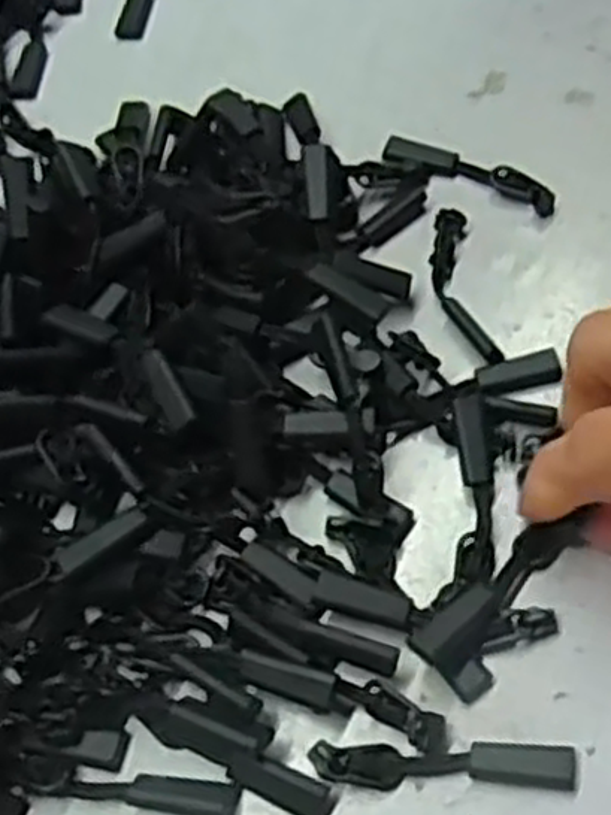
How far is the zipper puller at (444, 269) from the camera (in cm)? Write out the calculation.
Opposite edges: (443, 208), (486, 365)
Physical span ≈ 4.8 cm
Span in pixels = sqrt((486 - 443)^2 + (365 - 208)^2) = 163 px
Focal length ≈ 1050 px
Distance = focal length * physical span / span in pixels = 1050 * 4.8 / 163 = 30.9 cm
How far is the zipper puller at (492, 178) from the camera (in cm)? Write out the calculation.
Opposite edges: (387, 141), (556, 202)
Physical span ≈ 5.6 cm
Span in pixels = sqrt((556 - 387)^2 + (202 - 141)^2) = 180 px
Distance = focal length * physical span / span in pixels = 1050 * 5.6 / 180 = 32.7 cm
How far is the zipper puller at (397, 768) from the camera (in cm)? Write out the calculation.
Opposite edges: (313, 766), (577, 766)
Physical span ≈ 6.1 cm
Span in pixels = 577 - 313 = 264 px
Distance = focal length * physical span / span in pixels = 1050 * 6.1 / 264 = 24.3 cm
